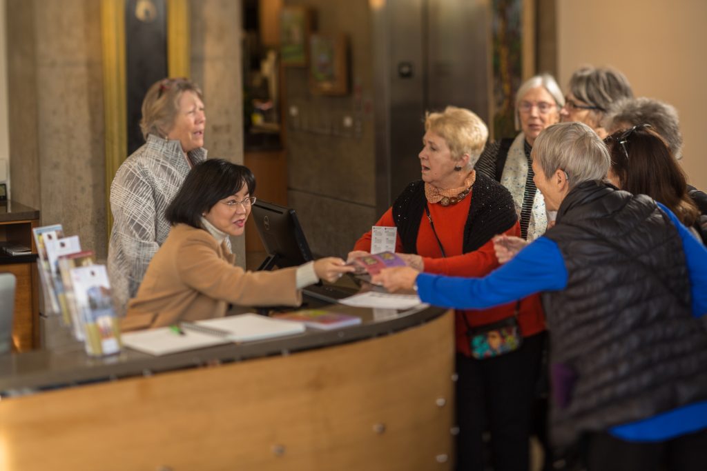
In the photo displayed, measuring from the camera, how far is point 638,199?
336cm

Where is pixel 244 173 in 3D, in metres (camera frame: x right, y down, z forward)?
(-0.45, -0.26, 4.07)

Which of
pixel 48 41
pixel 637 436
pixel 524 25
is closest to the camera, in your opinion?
pixel 637 436

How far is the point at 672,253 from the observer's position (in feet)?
10.8

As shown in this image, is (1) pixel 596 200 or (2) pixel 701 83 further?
(2) pixel 701 83

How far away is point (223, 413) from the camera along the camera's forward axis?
3.14m

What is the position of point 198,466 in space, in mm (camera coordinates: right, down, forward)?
(-490, 731, 3111)

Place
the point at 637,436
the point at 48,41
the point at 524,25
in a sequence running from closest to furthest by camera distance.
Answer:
the point at 637,436 < the point at 48,41 < the point at 524,25

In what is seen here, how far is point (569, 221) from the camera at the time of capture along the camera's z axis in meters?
3.32

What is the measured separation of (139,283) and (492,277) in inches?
78.7

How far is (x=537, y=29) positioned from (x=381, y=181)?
7.13 ft

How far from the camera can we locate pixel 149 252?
4719 mm

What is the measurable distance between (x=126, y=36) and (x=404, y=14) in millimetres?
3596

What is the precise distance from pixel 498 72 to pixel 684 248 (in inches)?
223

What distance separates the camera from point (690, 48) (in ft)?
24.4

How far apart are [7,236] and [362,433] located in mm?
4084

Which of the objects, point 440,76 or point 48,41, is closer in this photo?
point 48,41

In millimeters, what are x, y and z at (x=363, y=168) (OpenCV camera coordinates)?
(103, -689, 10133)

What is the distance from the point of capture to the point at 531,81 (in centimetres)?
607

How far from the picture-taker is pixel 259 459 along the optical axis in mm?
3217

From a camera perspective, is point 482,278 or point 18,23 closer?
point 482,278

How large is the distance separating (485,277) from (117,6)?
431cm

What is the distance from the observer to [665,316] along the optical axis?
10.5 feet
